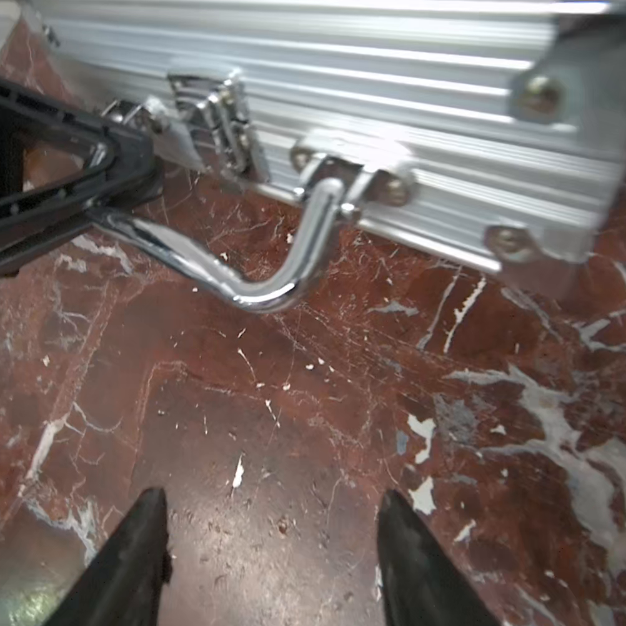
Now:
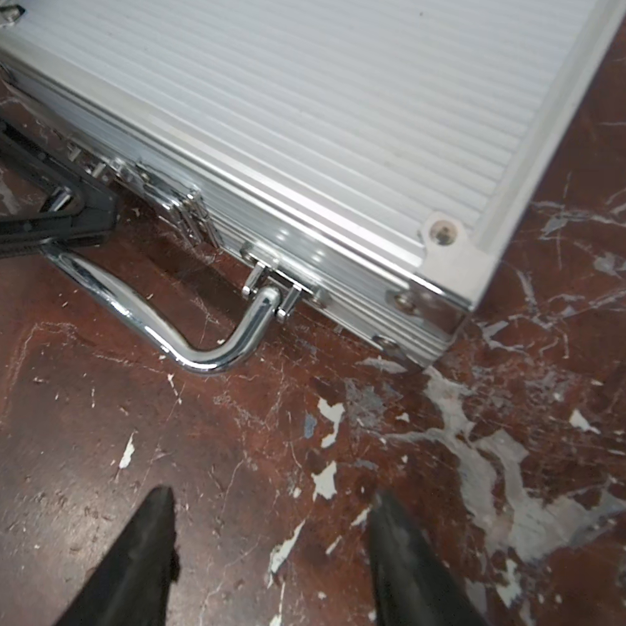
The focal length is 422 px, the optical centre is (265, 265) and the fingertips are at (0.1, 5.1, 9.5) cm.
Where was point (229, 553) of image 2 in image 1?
[337, 566]
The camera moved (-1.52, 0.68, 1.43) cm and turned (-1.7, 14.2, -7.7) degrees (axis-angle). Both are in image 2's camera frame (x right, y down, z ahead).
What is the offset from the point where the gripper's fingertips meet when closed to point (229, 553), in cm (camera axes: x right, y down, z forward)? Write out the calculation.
In image 1: (337, 566)
Lens distortion: small, but non-square pixels can throw off triangulation
Depth by eye ≈ 16.0 cm
Right of the camera ≈ -1.3 cm
Down from the camera ≈ 10.2 cm
From the fingertips = (right, down, depth) - fingertips = (-1.3, 10.2, 16.0) - (0.1, 5.1, 9.5) = (-1.4, 5.1, 6.5) cm
Between the fingers? no
